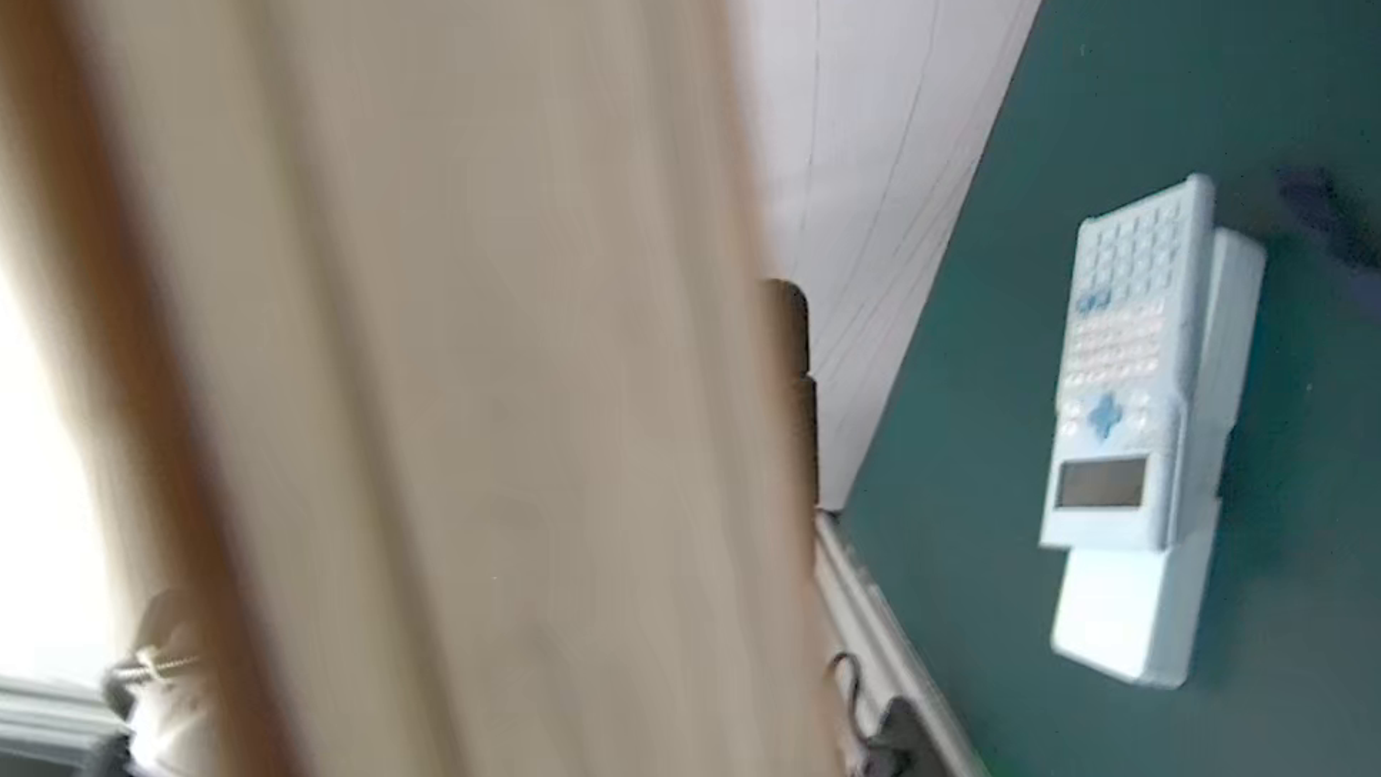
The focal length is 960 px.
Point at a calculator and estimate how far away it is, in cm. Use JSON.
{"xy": [1136, 316], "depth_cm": 44.6}
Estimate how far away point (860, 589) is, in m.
0.707
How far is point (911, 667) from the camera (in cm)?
62.3
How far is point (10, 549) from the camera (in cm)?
71.3
